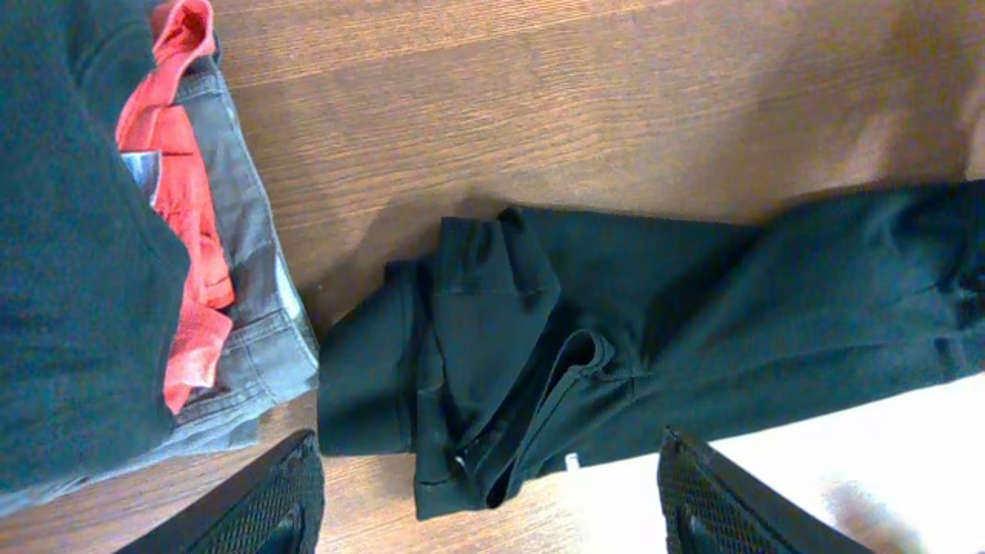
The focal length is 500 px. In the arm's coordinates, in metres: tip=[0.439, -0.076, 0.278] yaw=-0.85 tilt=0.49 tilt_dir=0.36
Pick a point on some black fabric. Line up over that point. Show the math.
Black fabric: pixel (94, 256)
Spot straight below the gripper: (424, 325)
Error right in the picture ≈ -0.163 m
Error up in the picture ≈ 0.042 m
Picture right, in the arm's axes = (cos(yaw), sin(yaw)) = (cos(-0.85), sin(-0.85)) = (0.660, -0.751)
Picture up, in the arm's axes = (-sin(yaw), cos(yaw)) = (0.751, 0.660)
Move = error right × picture right + error up × picture up = -0.163 × (0.660, -0.751) + 0.042 × (0.751, 0.660) = (-0.076, 0.150) m
Goal = tip + move = (0.439, -0.076) + (-0.076, 0.150) = (0.363, 0.074) m
Length of the move = √((-0.076)² + 0.150²) = 0.168 m
Already lined up (within 0.02 m)? 0.168 ≥ 0.02, so no
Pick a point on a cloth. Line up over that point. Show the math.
Cloth: pixel (582, 328)
Spot straight below the gripper: (424, 325)
Error right in the picture ≈ 0.119 m
Error up in the picture ≈ -0.004 m
Picture right, in the arm's axes = (cos(yaw), sin(yaw)) = (cos(-0.85), sin(-0.85)) = (0.660, -0.751)
Picture up, in the arm's axes = (-sin(yaw), cos(yaw)) = (0.751, 0.660)
Move = error right × picture right + error up × picture up = 0.119 × (0.660, -0.751) + (-0.004) × (0.751, 0.660) = (0.076, -0.092) m
Goal = tip + move = (0.439, -0.076) + (0.076, -0.092) = (0.515, -0.168) m
Length of the move = √(0.076² + (-0.092)²) = 0.119 m
Already lined up (within 0.02 m)? 0.119 ≥ 0.02, so no
